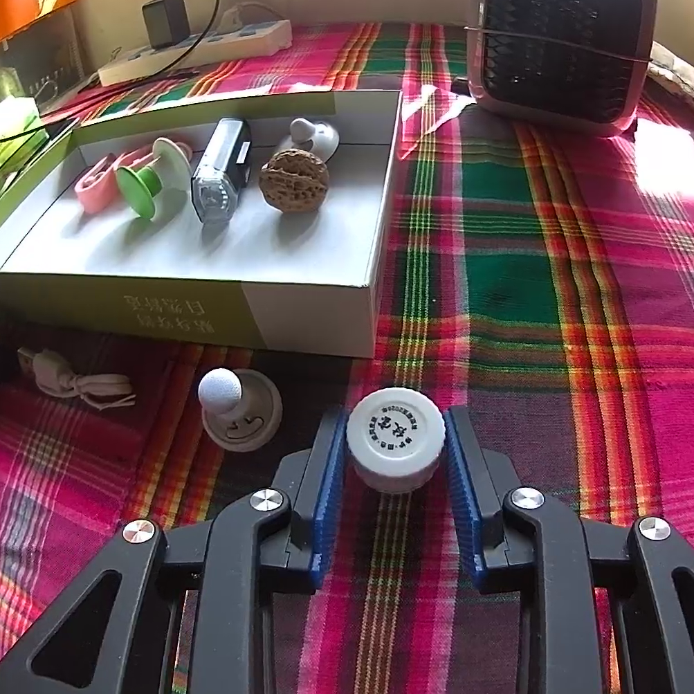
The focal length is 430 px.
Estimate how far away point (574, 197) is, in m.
0.204
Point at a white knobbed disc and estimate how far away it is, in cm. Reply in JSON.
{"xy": [241, 414], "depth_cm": 11.3}
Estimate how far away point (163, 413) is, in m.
0.131
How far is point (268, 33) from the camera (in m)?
0.364
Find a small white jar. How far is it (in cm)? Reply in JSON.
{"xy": [396, 442], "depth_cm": 10.8}
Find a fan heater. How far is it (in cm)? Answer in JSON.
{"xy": [563, 27], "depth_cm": 19.3}
